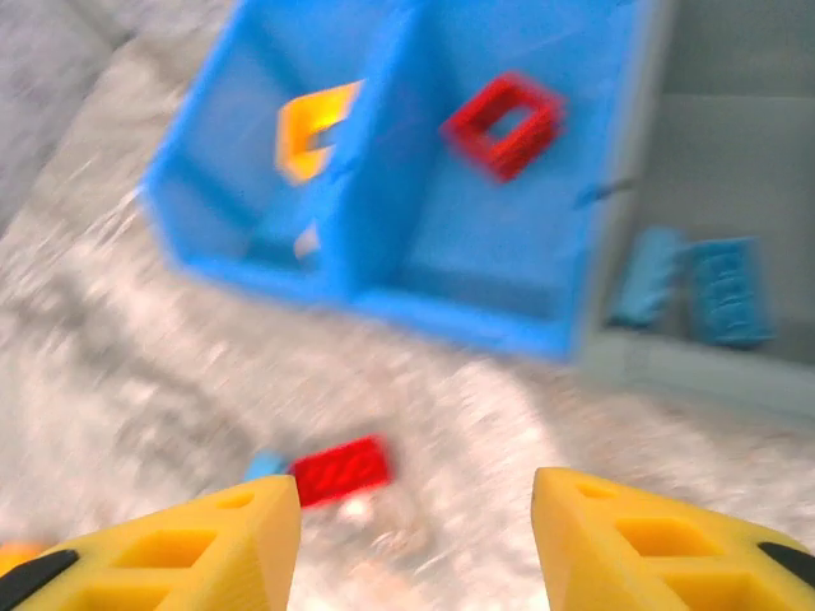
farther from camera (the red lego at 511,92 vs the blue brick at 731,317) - The red lego
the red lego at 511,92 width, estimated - 7.1 cm
